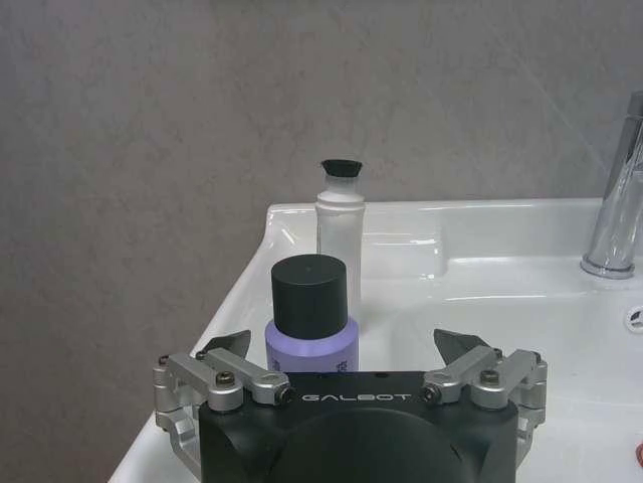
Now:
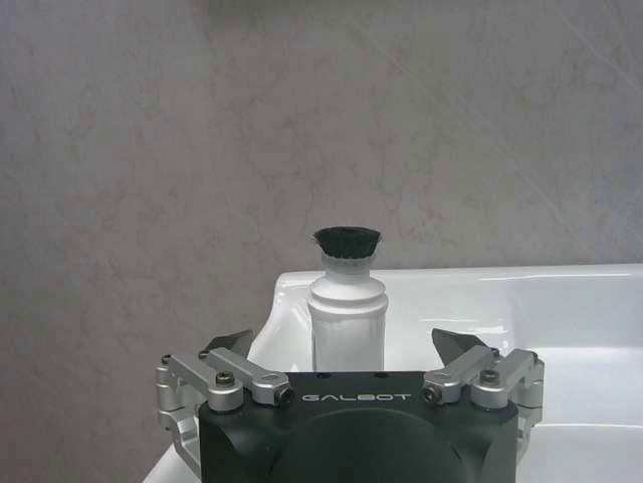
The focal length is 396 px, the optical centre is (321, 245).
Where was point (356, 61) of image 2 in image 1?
[334, 38]
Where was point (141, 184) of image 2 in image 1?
[149, 129]
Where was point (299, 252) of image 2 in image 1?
[284, 188]
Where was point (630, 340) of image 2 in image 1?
[516, 251]
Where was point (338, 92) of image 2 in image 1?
[319, 61]
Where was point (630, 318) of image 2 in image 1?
[517, 236]
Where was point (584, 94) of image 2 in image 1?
[496, 75]
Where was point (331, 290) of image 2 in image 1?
[331, 196]
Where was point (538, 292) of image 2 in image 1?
[459, 218]
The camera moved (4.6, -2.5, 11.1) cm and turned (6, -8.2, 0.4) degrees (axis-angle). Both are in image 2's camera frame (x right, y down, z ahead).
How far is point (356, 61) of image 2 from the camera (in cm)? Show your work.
Match in image 1: (334, 38)
Lens distortion: small
With the camera's turn undone = (334, 38) rotated by (-6, 8.2, -0.4) degrees = (388, 85)
Disparity in x = 388 - 356 = 32 px
Pixels from centre = 388 - 321 = 67 px
Depth = (focal length * move right - pixels from centre * move ahead) / disparity = (396 * 4.6 - 67 * 11.1) / 32 = (1821.6 - 743.7) / 32 = 1077.9 / 32 = 33.7 cm
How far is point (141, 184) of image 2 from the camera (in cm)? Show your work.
Match in image 1: (149, 129)
Lens distortion: small
With the camera's turn undone = (149, 129) rotated by (-6, 8.2, -0.4) degrees = (215, 178)
Disparity in x = 215 - 141 = 74 px
Pixels from centre = 215 - 321 = -106 px
Depth = (focal length * move right - pixels from centre * move ahead) / disparity = (396 * 4.6 - (-106) * 11.1) / 74 = (1821.6 - (-1176.6)) / 74 = 2998.2 / 74 = 40.5 cm
